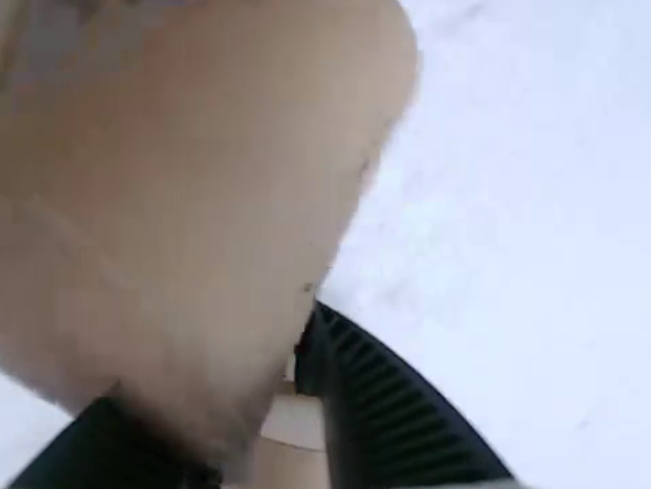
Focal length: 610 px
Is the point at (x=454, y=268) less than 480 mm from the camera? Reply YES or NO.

YES

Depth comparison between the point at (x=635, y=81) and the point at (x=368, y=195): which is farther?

The point at (x=635, y=81), I'd say.

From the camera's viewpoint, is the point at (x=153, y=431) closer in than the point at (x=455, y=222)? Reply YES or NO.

YES

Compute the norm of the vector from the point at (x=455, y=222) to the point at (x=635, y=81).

My estimate is 111 mm.

